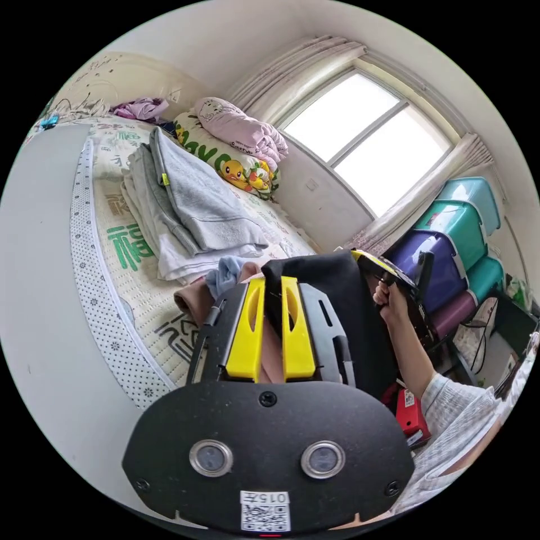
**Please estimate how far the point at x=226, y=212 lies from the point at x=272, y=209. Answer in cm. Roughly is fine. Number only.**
87

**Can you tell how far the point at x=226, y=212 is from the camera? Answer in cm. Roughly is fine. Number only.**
34

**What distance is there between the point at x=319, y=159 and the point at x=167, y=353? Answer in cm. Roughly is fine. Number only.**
165

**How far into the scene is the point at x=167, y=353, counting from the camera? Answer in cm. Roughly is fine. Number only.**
17

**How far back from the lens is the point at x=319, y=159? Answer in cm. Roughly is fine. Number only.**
119

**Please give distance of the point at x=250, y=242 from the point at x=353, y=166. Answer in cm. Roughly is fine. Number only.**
153

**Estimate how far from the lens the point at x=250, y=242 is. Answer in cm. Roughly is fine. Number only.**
39

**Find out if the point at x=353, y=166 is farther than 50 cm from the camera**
yes

